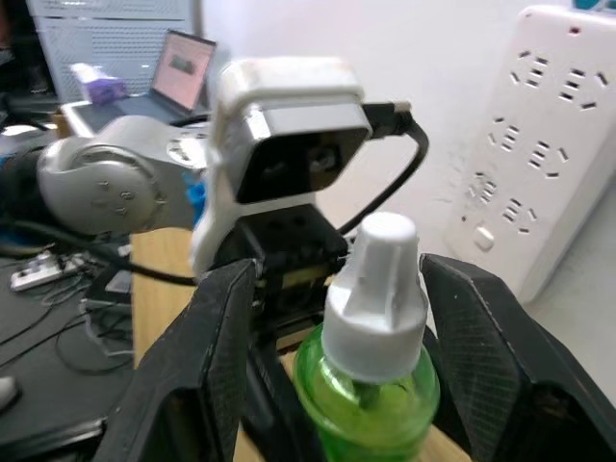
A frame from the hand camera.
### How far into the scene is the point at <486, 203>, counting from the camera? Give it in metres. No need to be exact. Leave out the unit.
0.26

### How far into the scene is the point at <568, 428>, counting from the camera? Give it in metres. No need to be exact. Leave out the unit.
0.06

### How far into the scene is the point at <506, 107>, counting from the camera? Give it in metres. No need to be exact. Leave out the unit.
0.23

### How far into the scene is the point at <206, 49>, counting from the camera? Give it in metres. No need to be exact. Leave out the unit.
0.93

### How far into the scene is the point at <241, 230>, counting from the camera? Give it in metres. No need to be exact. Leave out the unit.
0.14

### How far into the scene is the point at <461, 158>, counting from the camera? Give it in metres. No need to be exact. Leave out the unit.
0.31

